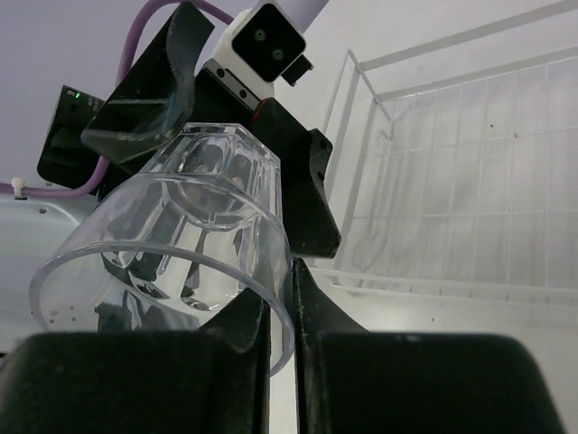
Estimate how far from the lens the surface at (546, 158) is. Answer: 14.1 inches
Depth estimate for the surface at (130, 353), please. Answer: 1.3 inches
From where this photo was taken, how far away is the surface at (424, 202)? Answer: 16.3 inches
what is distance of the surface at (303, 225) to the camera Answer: 7.9 inches
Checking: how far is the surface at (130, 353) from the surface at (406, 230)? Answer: 16.1 inches
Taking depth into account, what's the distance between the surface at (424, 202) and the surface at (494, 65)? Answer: 7.6 inches
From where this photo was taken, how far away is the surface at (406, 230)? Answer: 16.2 inches
